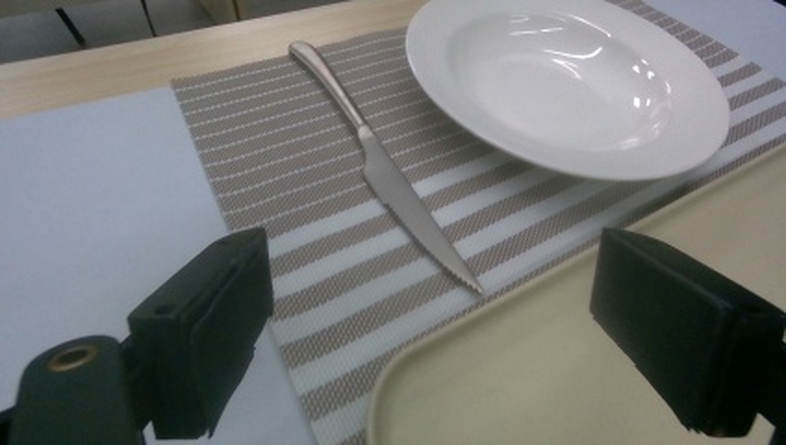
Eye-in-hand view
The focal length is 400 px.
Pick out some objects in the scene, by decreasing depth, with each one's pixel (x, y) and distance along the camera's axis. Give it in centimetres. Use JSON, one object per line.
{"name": "white plate", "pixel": [584, 88], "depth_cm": 29.8}
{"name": "silver knife", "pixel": [382, 175], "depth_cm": 23.6}
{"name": "striped placemat", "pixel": [353, 290], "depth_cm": 19.5}
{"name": "beige tray", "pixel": [534, 366], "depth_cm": 17.9}

